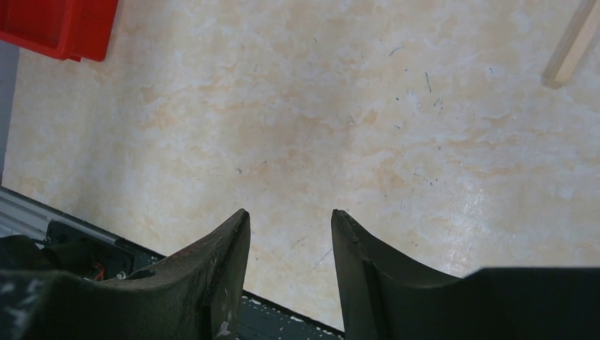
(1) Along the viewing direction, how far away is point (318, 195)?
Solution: 40.5 cm.
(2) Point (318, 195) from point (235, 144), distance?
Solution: 14.1 cm.
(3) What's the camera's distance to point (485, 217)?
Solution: 34.6 cm.
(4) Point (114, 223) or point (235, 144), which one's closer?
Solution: Point (235, 144).
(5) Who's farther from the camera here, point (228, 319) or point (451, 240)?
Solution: Point (451, 240).
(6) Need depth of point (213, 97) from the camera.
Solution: 45.1 cm.
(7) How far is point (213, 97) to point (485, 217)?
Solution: 39.0 cm.
